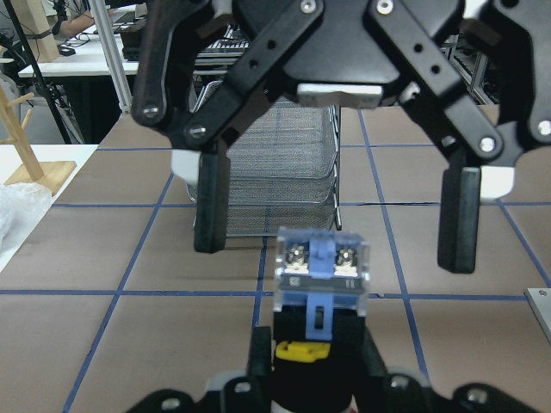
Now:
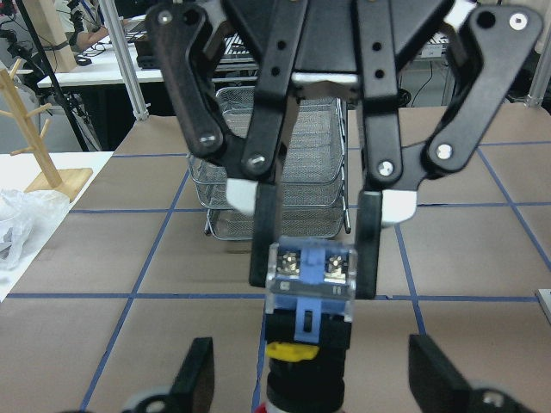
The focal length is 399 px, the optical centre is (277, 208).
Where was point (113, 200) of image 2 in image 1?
[97, 194]
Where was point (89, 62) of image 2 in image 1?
[72, 52]
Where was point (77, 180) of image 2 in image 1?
[59, 173]
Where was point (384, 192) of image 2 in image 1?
moved
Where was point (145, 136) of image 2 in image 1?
[130, 129]
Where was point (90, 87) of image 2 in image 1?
[74, 78]
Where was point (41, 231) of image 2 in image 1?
[22, 225]
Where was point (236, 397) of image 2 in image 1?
hidden
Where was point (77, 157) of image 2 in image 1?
[59, 150]
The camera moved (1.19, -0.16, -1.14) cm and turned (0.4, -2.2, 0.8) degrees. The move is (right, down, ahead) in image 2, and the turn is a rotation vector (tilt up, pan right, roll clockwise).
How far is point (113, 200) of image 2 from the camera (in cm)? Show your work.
Same point in image 1: (97, 194)
Lens distortion: small
Corrected for the turn = (97, 194) rotated by (-0.4, 2.2, -0.8) degrees = (115, 199)
Parallax in x = 115 − 113 = 2 px, too small to triangulate
Depth by eye ≈ 92.9 cm
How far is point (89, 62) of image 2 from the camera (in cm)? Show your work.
Same point in image 1: (72, 52)
Lens distortion: small
Corrected for the turn = (72, 52) rotated by (-0.4, 2.2, -0.8) degrees = (89, 61)
Parallax in y = 61 − 62 = -1 px, too small to triangulate
Depth by eye ≈ 198.6 cm
